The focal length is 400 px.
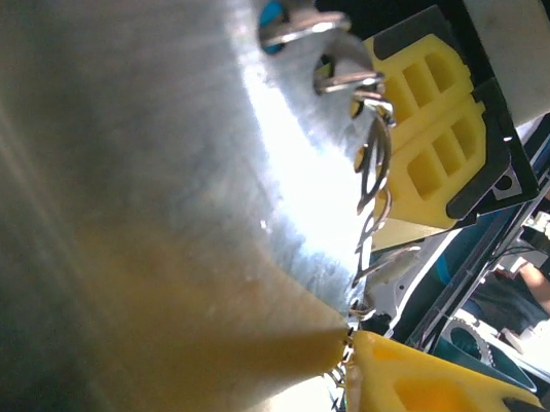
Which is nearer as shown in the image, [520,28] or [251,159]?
[251,159]

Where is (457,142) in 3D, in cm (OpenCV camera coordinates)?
(4.8, -1.7, 10.4)

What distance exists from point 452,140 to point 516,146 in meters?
0.053

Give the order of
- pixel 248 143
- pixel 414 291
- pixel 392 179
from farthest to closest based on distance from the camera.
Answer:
pixel 414 291 → pixel 392 179 → pixel 248 143

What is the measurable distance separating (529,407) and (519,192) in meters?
0.106

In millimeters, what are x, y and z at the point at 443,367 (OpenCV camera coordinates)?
(31, 29, 72)

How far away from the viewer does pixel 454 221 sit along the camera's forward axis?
3.90 inches

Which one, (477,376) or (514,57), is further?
(514,57)

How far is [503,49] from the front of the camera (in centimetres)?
13.1

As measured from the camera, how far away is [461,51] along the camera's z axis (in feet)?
0.368

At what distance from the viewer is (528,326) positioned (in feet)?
4.131

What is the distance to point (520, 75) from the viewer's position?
0.435 feet

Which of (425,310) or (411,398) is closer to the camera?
(411,398)

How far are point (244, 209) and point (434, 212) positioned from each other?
58 millimetres

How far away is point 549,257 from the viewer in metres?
0.727

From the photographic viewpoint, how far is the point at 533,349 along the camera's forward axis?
118.2 centimetres

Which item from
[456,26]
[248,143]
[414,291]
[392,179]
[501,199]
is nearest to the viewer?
[248,143]

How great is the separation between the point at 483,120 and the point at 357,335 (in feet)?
0.238

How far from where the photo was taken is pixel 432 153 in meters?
0.097

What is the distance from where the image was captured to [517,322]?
4.257 ft

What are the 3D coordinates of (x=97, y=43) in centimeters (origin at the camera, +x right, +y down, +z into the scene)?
(-1.8, -1.6, 4.0)

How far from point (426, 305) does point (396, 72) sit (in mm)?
790
